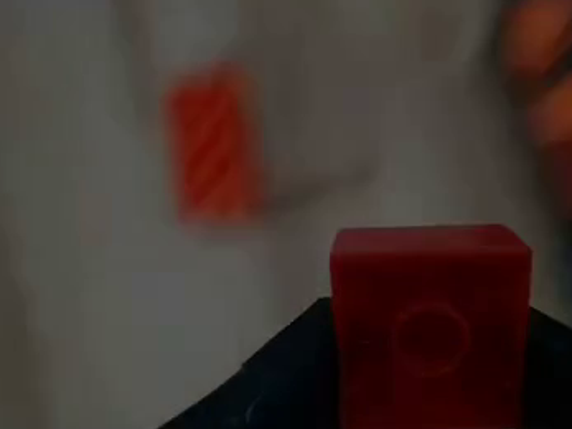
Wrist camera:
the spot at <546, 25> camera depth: 217 millimetres
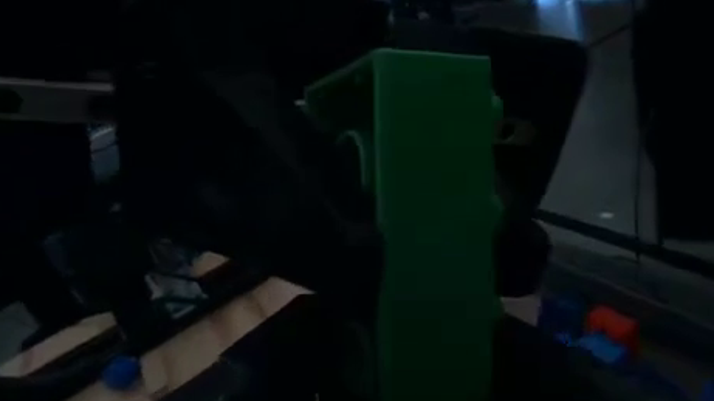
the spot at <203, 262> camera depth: 741 millimetres
